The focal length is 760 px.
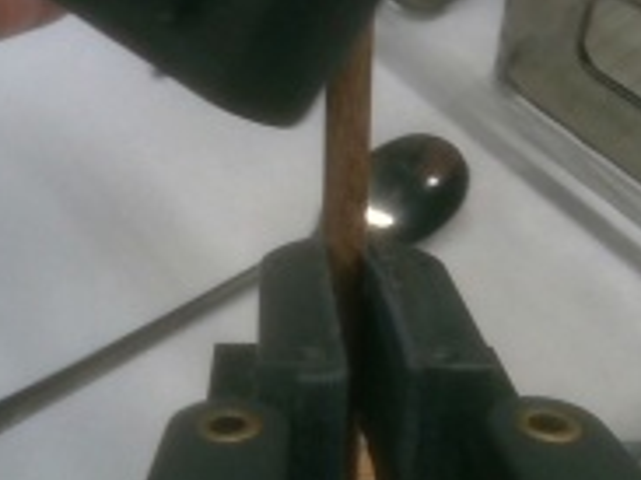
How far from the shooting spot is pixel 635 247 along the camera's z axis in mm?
237

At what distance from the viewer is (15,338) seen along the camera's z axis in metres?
0.233

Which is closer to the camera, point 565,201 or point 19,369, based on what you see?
point 19,369

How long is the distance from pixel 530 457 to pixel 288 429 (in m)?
0.021

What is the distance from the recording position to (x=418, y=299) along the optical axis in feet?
0.284

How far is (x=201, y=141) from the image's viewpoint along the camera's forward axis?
271 millimetres

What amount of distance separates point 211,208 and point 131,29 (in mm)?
172

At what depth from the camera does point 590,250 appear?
9.35 inches

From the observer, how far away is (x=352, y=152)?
0.278ft

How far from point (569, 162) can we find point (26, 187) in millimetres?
186

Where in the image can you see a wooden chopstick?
(348, 54)

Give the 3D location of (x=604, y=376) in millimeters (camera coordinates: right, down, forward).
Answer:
(78, 38, 215)

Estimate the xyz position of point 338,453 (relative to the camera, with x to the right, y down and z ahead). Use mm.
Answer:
(2, 21, 74)

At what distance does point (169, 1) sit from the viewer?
3.18 inches

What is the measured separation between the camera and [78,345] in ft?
0.754

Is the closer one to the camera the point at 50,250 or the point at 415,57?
the point at 50,250

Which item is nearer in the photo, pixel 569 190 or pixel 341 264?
pixel 341 264

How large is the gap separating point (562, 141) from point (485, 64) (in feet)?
0.141
